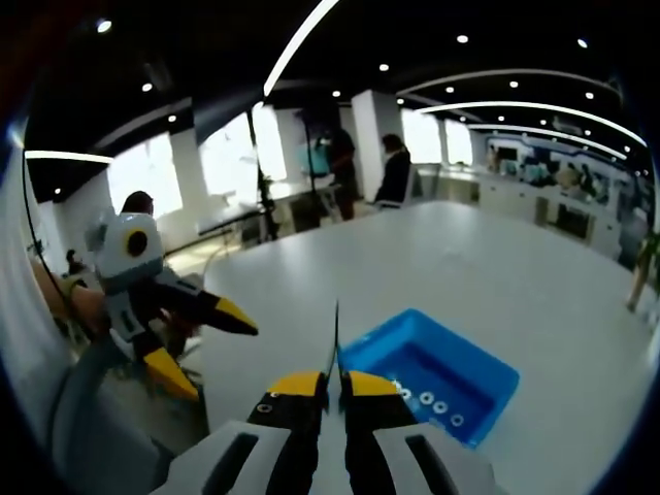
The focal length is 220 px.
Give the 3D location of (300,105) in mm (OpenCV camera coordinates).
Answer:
(-627, -3140, 3463)

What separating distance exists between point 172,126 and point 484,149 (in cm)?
749.1

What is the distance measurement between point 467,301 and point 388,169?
1.639m

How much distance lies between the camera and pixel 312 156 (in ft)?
5.982

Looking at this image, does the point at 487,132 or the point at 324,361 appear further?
the point at 487,132

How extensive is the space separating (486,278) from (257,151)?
843 mm

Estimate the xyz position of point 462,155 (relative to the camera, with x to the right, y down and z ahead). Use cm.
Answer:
(363.4, -306.2, 477.4)

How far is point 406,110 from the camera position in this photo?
3.803 m

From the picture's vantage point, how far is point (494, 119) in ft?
11.472

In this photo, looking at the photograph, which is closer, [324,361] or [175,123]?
[324,361]

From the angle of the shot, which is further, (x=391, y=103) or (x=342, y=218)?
(x=391, y=103)

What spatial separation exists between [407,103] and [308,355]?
5.353 meters

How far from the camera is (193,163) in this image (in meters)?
3.094

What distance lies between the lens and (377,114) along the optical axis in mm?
3139

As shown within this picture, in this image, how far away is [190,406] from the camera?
200mm

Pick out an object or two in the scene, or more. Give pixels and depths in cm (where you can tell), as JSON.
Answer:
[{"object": "container", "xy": [470, 362], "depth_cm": 19.2}, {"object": "thin tweezers", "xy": [335, 345]}]

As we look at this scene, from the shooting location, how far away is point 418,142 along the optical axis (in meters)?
4.190

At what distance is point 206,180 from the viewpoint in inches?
131.07
